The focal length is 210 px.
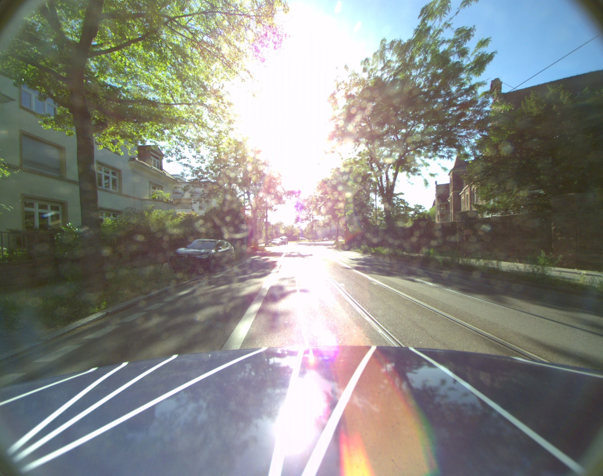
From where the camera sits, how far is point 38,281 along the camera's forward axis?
683cm

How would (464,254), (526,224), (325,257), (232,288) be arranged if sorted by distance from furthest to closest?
1. (325,257)
2. (464,254)
3. (526,224)
4. (232,288)

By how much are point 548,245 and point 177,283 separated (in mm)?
14539

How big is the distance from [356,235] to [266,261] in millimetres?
22616

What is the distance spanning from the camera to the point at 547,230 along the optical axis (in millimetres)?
8603

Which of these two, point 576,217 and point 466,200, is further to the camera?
point 466,200

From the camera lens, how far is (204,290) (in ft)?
24.0

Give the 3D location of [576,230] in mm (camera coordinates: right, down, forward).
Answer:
(9947, -353, 7685)

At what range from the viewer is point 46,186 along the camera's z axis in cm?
1148

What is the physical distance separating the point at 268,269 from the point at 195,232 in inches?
562

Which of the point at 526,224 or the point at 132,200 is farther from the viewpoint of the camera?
the point at 132,200

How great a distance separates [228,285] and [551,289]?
990cm

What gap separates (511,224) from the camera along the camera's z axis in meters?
10.0

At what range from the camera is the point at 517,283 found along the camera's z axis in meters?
6.65

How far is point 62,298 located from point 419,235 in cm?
1976

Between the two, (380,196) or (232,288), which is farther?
(380,196)

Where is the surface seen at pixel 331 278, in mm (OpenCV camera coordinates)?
(1186, 1562, 8640)

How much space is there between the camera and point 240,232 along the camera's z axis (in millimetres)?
33348

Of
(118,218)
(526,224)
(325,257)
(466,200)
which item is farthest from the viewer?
(466,200)

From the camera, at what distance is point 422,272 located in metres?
9.82

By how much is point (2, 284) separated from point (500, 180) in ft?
80.5

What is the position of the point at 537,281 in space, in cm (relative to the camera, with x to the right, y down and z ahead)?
(690, 120, 621)

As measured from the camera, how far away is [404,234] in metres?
19.8
